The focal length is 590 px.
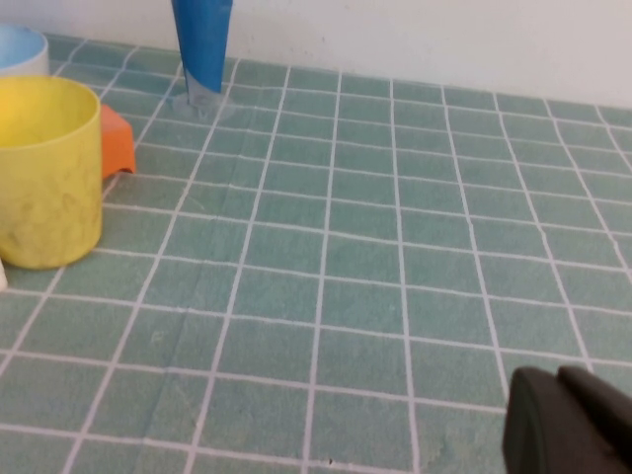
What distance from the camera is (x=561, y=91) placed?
1.862 ft

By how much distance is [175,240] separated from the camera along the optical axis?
36.9 cm

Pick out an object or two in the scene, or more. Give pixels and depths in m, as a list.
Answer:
- blue cup (18, 50): 0.384 m
- yellow cup (44, 168): 0.293 m

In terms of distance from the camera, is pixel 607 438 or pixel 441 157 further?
pixel 441 157

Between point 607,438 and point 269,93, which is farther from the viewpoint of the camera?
point 269,93

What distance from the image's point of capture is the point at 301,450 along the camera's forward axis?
272 mm

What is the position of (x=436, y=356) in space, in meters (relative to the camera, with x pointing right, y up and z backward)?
(0.069, -0.061, -0.322)

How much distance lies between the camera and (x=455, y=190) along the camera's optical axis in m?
0.443

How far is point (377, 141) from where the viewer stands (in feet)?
1.582

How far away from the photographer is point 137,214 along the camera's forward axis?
15.08 inches

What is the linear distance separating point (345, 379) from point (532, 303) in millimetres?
134

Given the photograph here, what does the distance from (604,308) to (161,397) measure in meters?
0.264

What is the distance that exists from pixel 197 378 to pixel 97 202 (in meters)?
0.120

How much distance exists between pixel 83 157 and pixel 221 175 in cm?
12.8

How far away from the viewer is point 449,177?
455mm

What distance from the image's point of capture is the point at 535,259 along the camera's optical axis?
1.288 ft

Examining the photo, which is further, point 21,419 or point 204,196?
point 204,196

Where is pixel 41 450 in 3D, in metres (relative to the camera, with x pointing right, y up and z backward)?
(-0.114, -0.089, -0.259)
